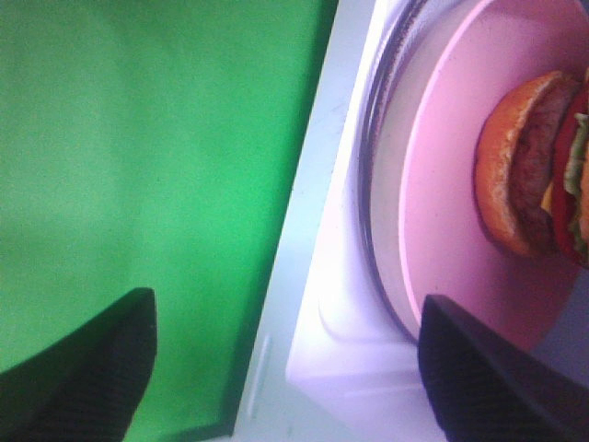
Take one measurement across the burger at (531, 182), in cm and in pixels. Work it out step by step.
Real size ≈ 9.6 cm
Edges: (531, 79), (531, 256)
Apparent size = 256 − 79 = 177 px
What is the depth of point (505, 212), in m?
0.240
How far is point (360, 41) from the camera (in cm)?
20.3
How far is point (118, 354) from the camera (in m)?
0.092
